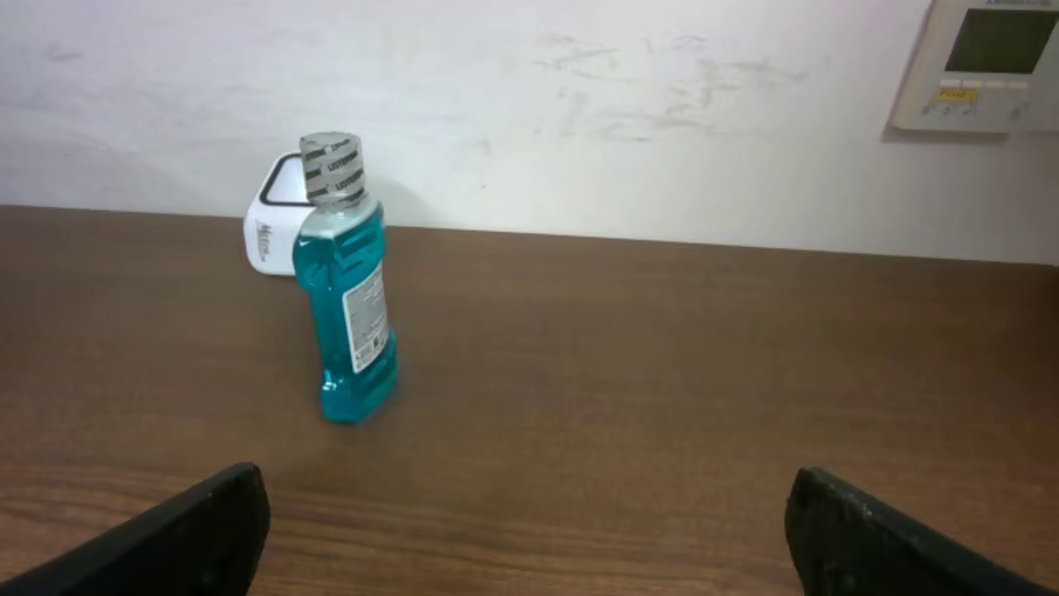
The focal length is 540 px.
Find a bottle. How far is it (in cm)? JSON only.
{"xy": [340, 245], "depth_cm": 28.7}
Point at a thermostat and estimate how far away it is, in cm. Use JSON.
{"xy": [983, 73], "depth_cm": 51.2}
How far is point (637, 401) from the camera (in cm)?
37.8
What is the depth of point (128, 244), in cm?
57.6
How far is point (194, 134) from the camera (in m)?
0.604
